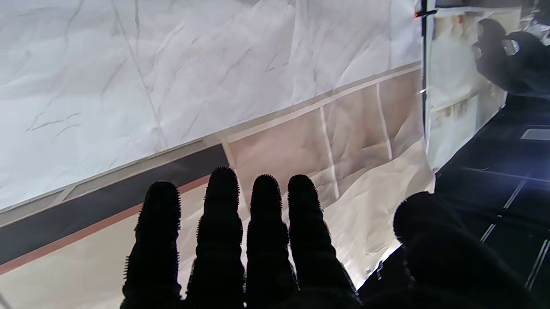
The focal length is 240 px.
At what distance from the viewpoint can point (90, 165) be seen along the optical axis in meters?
0.392

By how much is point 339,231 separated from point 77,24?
784mm

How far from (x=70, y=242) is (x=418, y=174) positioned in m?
1.121

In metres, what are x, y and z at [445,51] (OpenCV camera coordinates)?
(1.090, -0.657, 1.426)

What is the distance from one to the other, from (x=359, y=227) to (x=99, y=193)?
0.745m

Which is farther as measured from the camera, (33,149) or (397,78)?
(397,78)

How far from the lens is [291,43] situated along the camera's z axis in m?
0.603

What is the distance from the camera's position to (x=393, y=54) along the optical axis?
2.932 feet

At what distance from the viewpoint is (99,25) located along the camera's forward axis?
36.6 centimetres

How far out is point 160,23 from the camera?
416 mm

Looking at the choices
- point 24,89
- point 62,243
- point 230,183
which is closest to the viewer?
point 230,183

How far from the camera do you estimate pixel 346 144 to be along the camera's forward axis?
76.5 centimetres

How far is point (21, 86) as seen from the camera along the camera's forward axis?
1.072 ft

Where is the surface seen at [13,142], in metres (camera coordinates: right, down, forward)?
(-0.368, -0.022, 0.332)

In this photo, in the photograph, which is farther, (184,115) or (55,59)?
(184,115)

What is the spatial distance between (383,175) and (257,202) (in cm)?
85.6

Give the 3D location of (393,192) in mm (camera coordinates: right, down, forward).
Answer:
(475, 132, 887)

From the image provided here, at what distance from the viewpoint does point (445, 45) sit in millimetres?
1422

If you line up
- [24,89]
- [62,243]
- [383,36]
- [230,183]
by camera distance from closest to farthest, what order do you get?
1. [230,183]
2. [24,89]
3. [62,243]
4. [383,36]

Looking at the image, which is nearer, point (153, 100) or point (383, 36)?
point (153, 100)

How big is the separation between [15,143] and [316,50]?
0.666 meters

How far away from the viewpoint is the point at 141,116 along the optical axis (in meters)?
0.425

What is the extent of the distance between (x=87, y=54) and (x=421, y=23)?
1.160 metres
